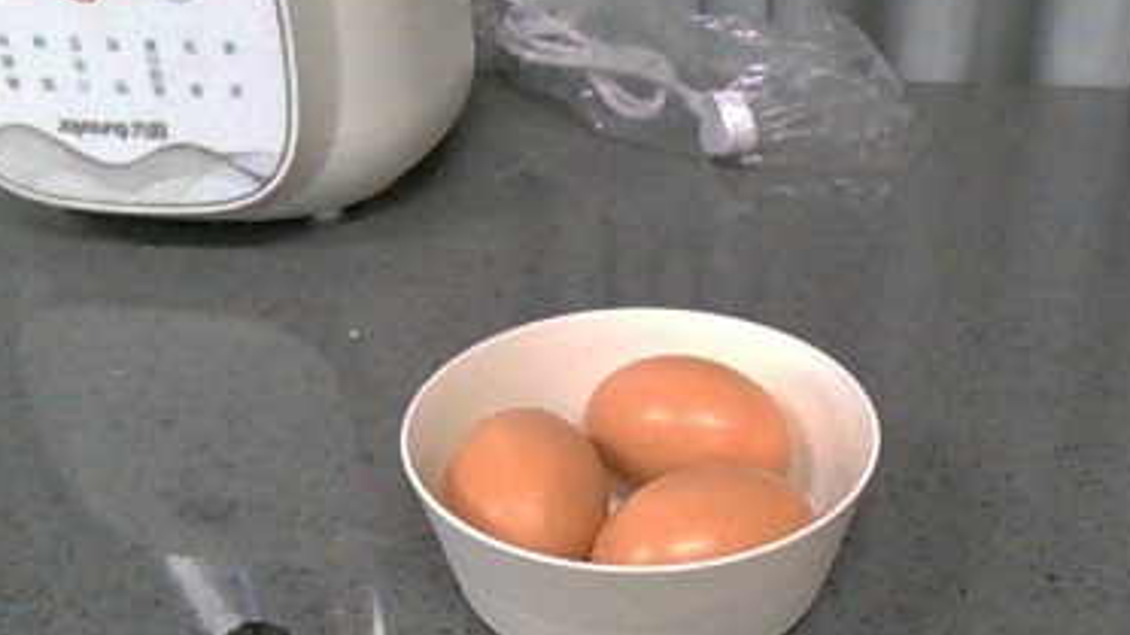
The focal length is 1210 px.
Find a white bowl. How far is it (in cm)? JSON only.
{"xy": [581, 615], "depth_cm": 26.7}
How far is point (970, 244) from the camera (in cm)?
50.9
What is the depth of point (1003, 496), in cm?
35.3
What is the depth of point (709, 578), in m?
0.258
